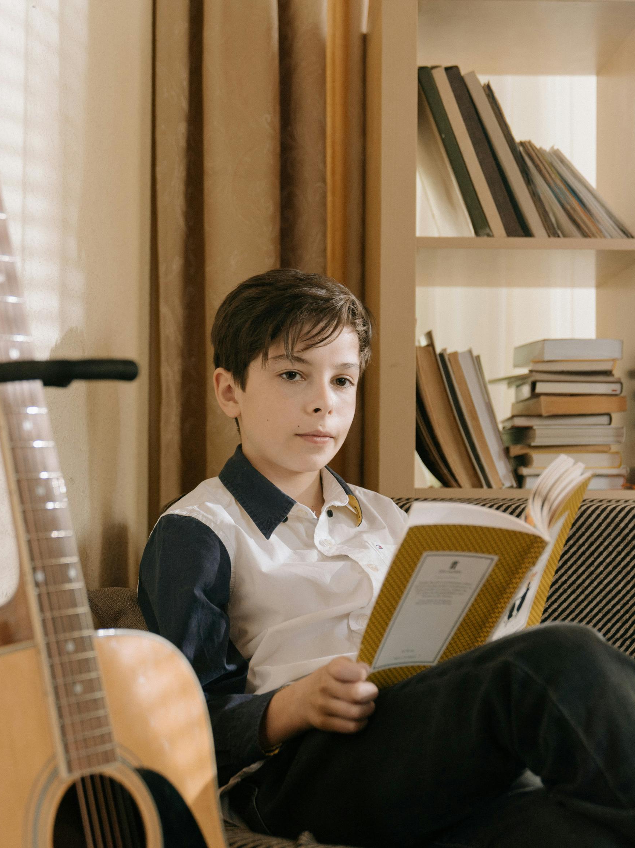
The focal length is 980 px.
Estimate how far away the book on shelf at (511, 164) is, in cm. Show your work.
Opposite edges: (468, 72), (541, 237)
Actual size ≈ 29.6 cm
Apparent size = √((541 - 468)² + (237 - 72)²) = 180 px
Depth = focal length · actual size / apparent size = 980 · 29.6 / 180 = 161.2 cm
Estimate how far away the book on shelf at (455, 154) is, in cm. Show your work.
Opposite edges: (420, 67), (483, 235)
Actual size ≈ 29.5 cm
Apparent size = √((483 - 420)² + (235 - 67)²) = 179 px
Depth = focal length · actual size / apparent size = 980 · 29.5 / 179 = 161.5 cm
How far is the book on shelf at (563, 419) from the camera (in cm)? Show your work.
Opposite edges: (502, 421), (612, 419)
Actual size ≈ 17.6 cm
Apparent size = √((612 - 502)² + (421 - 419)²) = 110 px
Depth = focal length · actual size / apparent size = 980 · 17.6 / 110 = 156.8 cm
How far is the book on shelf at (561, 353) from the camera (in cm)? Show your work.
Opposite edges: (513, 355), (621, 355)
Actual size ≈ 17.6 cm
Apparent size = 621 - 513 = 108 px
Depth = focal length · actual size / apparent size = 980 · 17.6 / 108 = 159.7 cm
